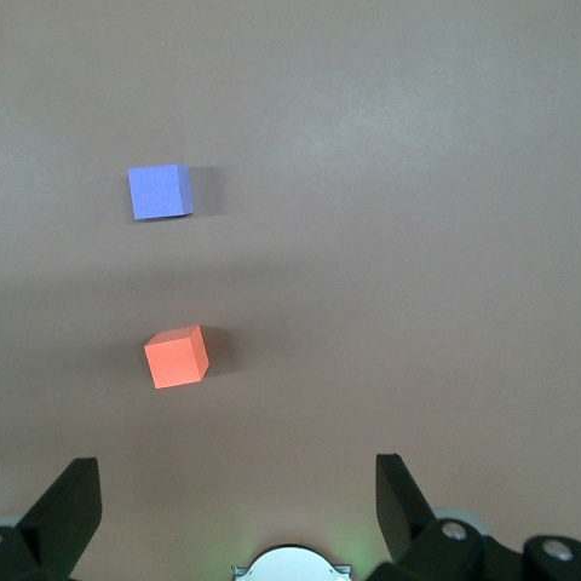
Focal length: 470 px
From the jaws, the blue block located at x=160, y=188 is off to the left as seen in the photo.
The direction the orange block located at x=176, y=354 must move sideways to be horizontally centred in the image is right.
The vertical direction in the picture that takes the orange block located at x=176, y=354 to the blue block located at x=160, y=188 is up.
